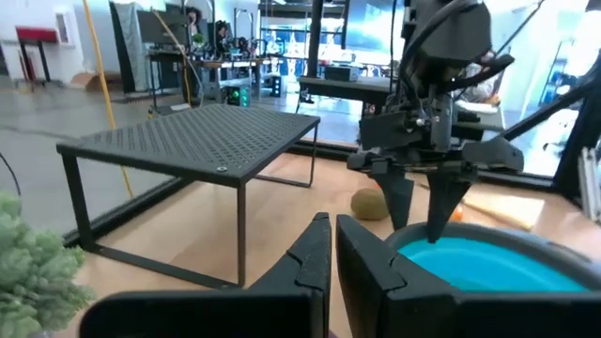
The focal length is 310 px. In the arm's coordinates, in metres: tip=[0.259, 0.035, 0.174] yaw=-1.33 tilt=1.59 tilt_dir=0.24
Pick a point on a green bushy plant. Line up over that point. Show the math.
Green bushy plant: at (42, 299)
Going straight down, the gripper lands: below the image
Offset right in the image ≈ -0.169 m
Offset up in the image ≈ 0.055 m
Image right, in the arm's axes = (cos(yaw), sin(yaw)) = (cos(-1.33), sin(-1.33)) = (0.238, -0.971)
Image up, in the arm's axes = (-sin(yaw), cos(yaw)) = (0.971, 0.238)
Move = offset right × image right + offset up × image up = -0.169 × (0.238, -0.971) + 0.055 × (0.971, 0.238) = (0.013, 0.177) m
Target = tip + move = (0.259, 0.035) + (0.013, 0.177) = (0.272, 0.212) m
Length of the move = √(0.013² + 0.177²) = 0.177 m
Lined up before moving (within 0.02 m)? 0.177 ≥ 0.02, so no
